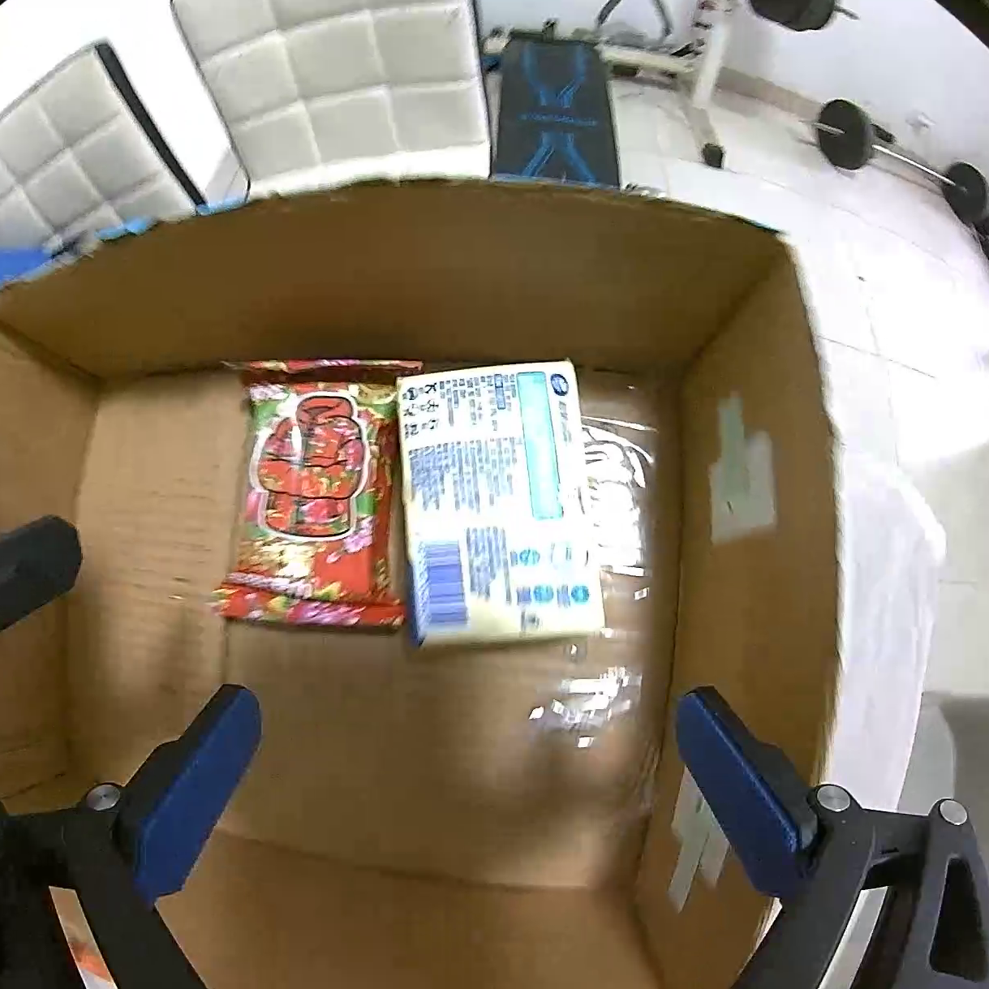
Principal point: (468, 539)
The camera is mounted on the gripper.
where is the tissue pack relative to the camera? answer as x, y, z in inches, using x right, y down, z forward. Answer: 0.4, -0.5, 5.7
